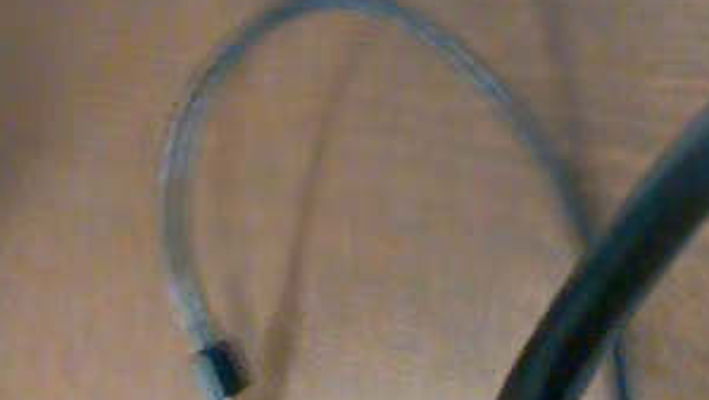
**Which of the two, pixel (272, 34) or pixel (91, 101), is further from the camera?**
Pixel (91, 101), by depth.

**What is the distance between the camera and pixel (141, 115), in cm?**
It's about 36.7 cm away.

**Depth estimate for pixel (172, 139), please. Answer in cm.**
The depth is 34.9 cm.

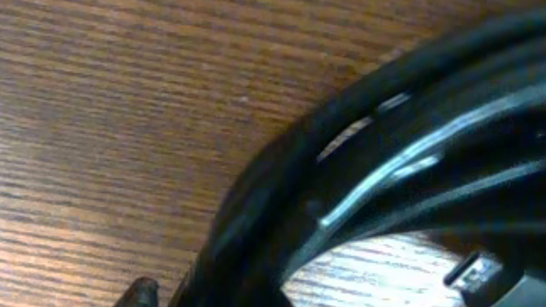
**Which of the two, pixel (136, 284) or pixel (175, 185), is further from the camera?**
Pixel (175, 185), by depth.

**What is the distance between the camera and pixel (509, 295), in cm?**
It's about 11.3 cm away.

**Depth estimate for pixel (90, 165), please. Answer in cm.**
The depth is 11.0 cm.

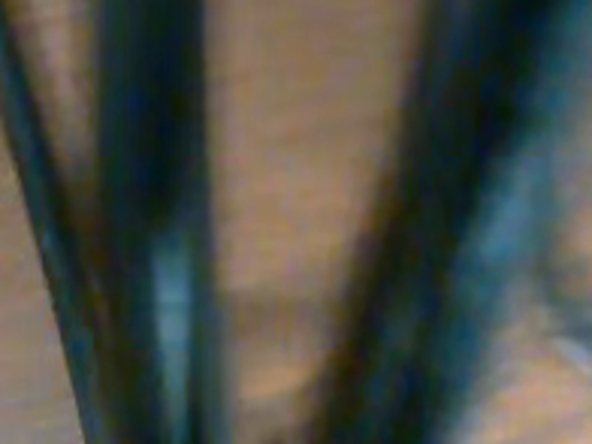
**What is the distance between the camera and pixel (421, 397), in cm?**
It's about 13.9 cm away.

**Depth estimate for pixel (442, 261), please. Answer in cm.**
The depth is 13.9 cm.

